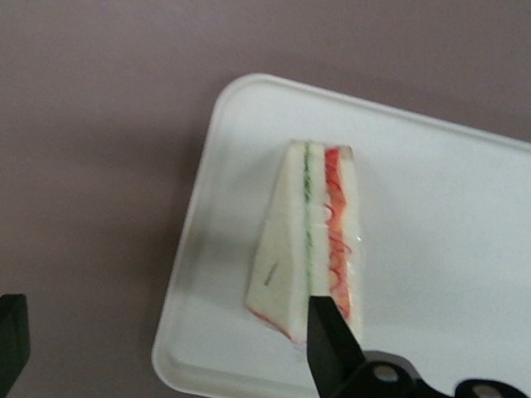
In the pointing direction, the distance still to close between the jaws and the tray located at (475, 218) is 21 cm.
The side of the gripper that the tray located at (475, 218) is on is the right.
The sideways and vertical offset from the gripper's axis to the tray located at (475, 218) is 23 cm right and 4 cm down.
